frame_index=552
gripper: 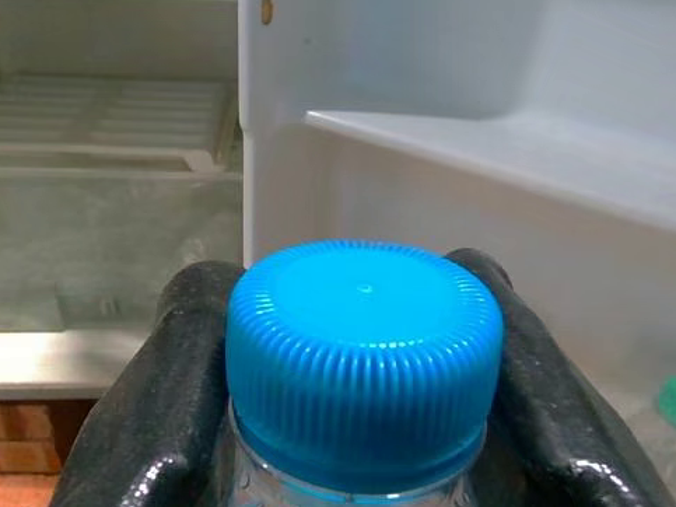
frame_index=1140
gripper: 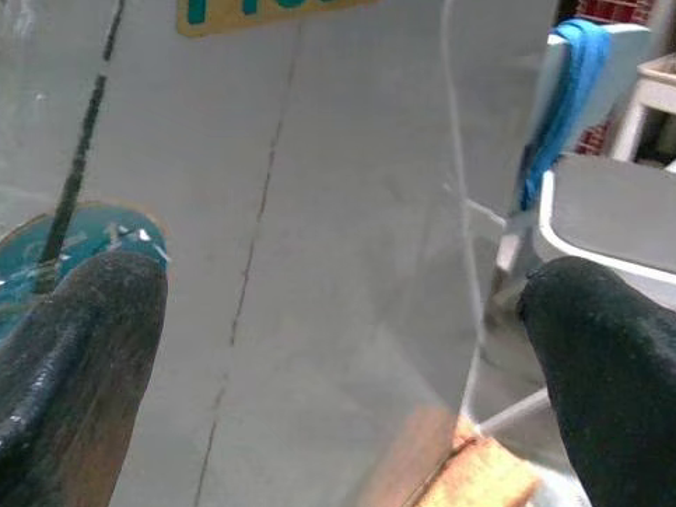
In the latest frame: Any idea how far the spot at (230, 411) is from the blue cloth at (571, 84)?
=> Somewhere around 84.1cm.
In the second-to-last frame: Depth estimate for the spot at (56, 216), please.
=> The camera is 60.4cm from the spot at (56, 216).
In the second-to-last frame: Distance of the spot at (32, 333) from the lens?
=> Maybe 68.2cm.
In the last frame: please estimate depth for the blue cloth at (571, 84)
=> It's about 92.3cm away.
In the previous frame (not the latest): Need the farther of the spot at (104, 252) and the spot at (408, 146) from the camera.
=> The more distant is the spot at (104, 252).
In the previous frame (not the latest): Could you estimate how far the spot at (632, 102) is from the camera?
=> Looks like 29.8cm.
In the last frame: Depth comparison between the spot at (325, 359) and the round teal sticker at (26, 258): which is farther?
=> The spot at (325, 359) is farther.
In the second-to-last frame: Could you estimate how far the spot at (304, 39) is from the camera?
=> Approximately 32.7cm.
